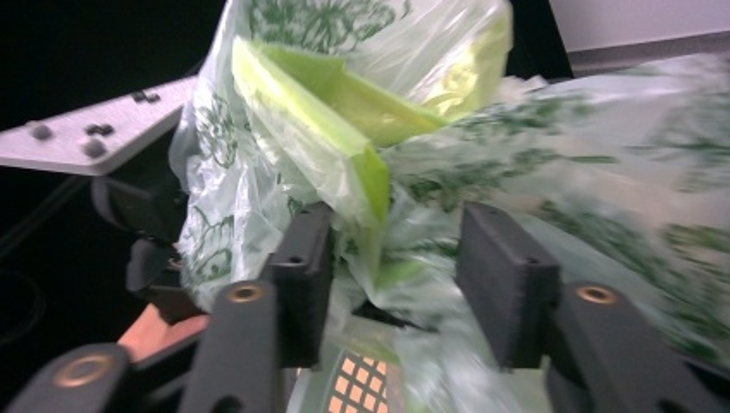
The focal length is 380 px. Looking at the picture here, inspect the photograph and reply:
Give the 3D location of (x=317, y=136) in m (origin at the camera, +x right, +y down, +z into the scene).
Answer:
(-0.011, -0.016, 0.087)

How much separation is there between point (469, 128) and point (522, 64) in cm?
173.0

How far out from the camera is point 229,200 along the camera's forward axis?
0.10 metres

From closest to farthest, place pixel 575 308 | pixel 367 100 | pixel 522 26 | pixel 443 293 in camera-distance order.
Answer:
pixel 575 308
pixel 443 293
pixel 367 100
pixel 522 26

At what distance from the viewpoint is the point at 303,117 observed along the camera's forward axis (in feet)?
0.29

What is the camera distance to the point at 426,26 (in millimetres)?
148

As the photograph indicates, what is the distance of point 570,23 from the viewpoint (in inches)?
63.56

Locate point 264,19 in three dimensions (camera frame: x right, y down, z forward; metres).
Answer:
(-0.034, -0.064, 0.127)

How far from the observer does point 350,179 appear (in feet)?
0.28

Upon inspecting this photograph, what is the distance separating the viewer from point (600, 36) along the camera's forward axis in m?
1.57

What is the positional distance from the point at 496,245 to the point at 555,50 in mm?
1782

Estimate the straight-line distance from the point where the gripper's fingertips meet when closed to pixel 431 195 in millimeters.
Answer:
17

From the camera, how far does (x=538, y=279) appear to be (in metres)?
0.07

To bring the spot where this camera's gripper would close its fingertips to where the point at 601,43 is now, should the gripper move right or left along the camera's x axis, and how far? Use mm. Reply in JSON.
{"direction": "right", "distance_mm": 1012}

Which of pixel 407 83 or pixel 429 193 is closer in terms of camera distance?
pixel 429 193

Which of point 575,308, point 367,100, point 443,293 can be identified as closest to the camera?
point 575,308

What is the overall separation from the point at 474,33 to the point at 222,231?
11.7 cm

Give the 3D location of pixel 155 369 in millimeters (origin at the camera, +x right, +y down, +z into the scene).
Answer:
(-33, 26, 60)

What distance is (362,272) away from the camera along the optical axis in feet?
0.30

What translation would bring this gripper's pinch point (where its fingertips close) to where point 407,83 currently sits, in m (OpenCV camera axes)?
(0.008, -0.055, 0.034)

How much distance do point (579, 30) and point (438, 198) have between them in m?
1.92

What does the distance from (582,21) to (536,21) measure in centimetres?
25.9

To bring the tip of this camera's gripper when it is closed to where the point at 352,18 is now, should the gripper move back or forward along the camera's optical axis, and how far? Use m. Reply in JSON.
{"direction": "forward", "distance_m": 0.038}

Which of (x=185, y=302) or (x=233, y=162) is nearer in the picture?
(x=233, y=162)

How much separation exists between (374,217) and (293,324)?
31 millimetres

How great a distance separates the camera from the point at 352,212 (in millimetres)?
89
